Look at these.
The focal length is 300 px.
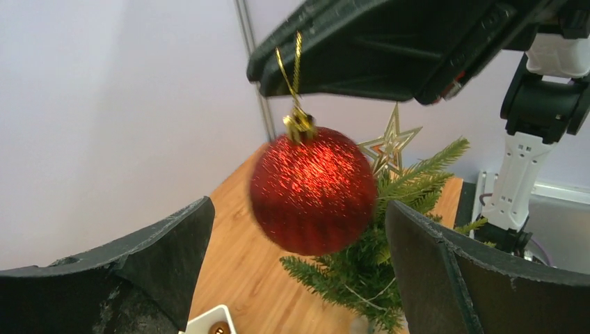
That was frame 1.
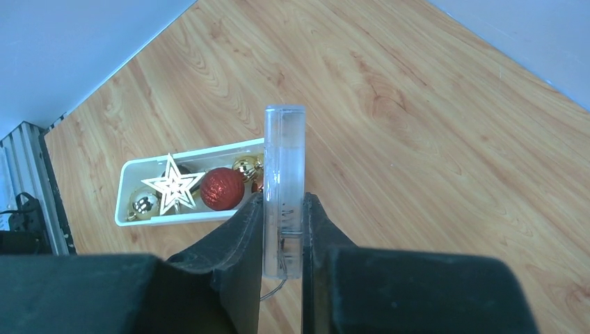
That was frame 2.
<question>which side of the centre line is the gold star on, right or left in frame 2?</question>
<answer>left</answer>
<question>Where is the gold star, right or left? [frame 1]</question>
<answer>right</answer>
